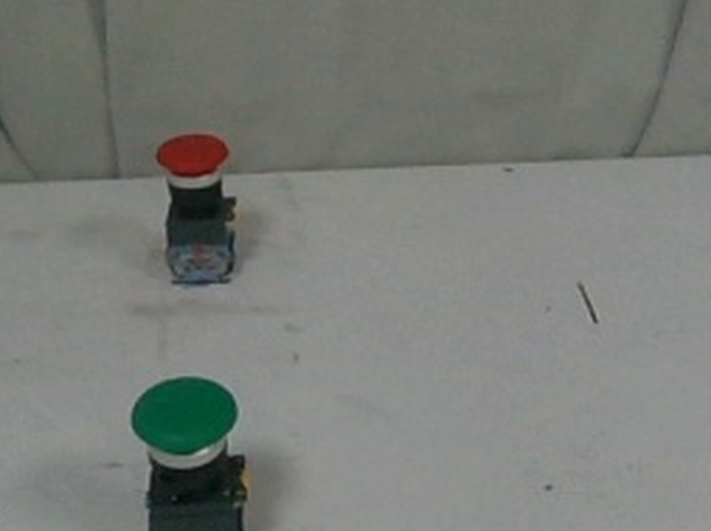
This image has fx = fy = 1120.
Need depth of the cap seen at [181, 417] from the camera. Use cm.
39.9 cm

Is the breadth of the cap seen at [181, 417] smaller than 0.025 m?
No

